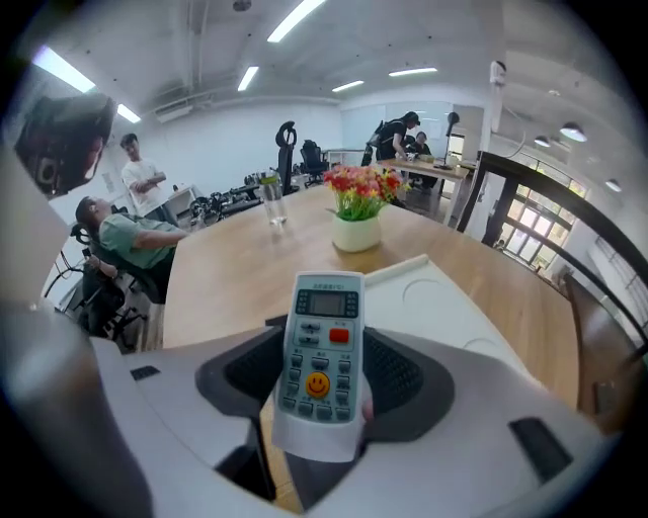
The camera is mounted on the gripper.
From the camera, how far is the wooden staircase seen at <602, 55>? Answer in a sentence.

I don't see a wooden staircase.

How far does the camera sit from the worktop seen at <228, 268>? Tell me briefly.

About 357 millimeters from the camera.

